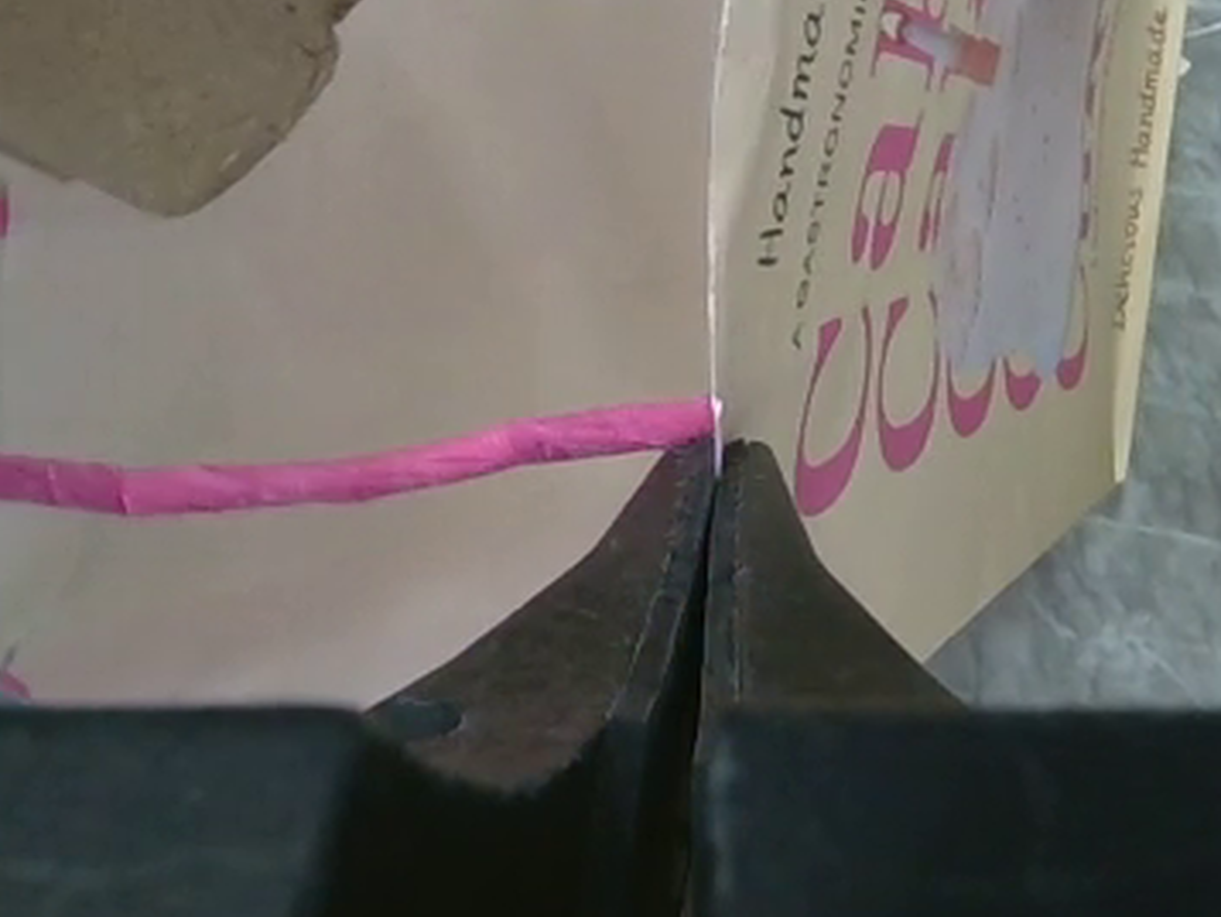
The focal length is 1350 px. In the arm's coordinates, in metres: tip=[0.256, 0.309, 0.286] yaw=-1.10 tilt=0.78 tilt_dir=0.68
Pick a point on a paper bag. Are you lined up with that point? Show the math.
Paper bag: at (928, 15)
Where the gripper would land, going straight down: (938, 258)
Error right in the picture ≈ 0.019 m
Error up in the picture ≈ 0.052 m
Picture right, in the arm's axes = (cos(yaw), sin(yaw)) = (cos(-1.10), sin(-1.10)) = (0.454, -0.891)
Picture up, in the arm's axes = (-sin(yaw), cos(yaw)) = (0.891, 0.454)
Move = error right * picture right + error up * picture up = 0.019 * (0.454, -0.891) + 0.052 * (0.891, 0.454) = (0.055, 0.007) m
Target = tip + move = (0.256, 0.309) + (0.055, 0.007) = (0.311, 0.316) m
Distance to move = sqrt(0.055^2 + 0.007^2) = 0.055 m
Lined up (within 0.02 m)? 0.055 >= 0.02, so no
